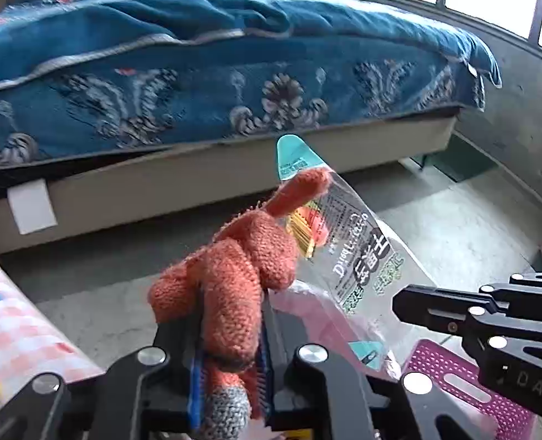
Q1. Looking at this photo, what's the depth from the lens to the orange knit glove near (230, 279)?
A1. 3.5 inches

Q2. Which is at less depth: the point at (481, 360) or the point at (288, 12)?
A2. The point at (481, 360)

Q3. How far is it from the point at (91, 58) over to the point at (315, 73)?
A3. 16.8 inches

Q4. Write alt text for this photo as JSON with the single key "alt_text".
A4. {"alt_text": "A black gripper holds a fuzzy orange item near a printed clear plastic packet, with a bed in the background."}

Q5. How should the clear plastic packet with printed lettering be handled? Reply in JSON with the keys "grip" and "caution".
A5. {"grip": "pinch it lightly by an edge", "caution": "avoid pulling hard, as thin plastic can crease or tear"}

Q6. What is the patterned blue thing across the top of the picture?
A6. a bedspread

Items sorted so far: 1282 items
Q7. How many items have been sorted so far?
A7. So far, 1282 items have been sorted.

